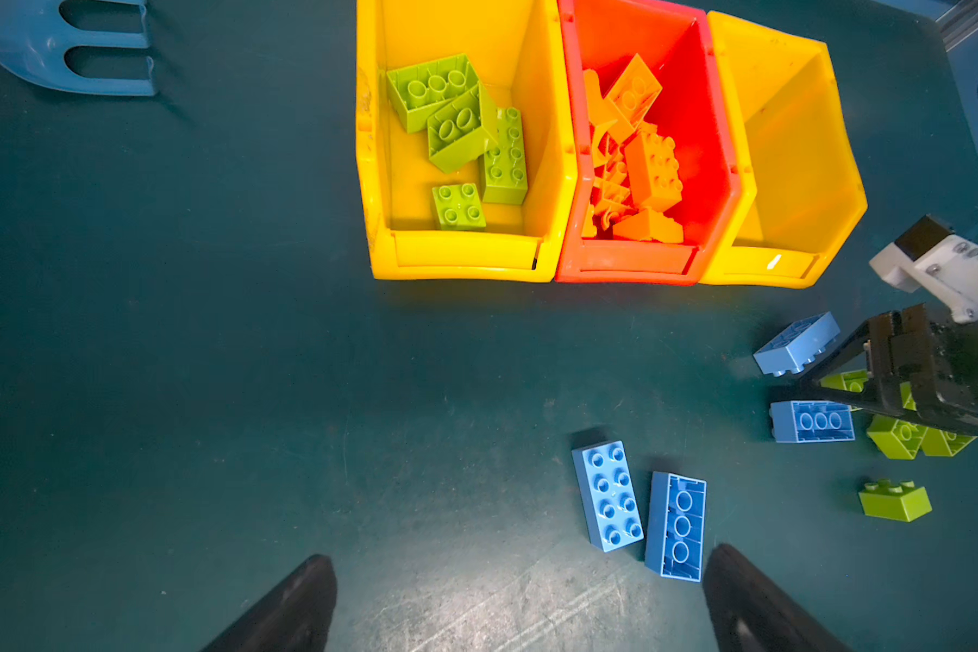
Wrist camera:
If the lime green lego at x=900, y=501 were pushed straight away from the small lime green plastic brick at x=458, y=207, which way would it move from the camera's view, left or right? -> Right.
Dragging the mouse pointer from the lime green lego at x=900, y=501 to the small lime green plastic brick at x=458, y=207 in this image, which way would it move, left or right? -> Left.
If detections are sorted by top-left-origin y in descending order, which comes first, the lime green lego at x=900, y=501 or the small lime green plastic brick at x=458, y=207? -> The lime green lego.
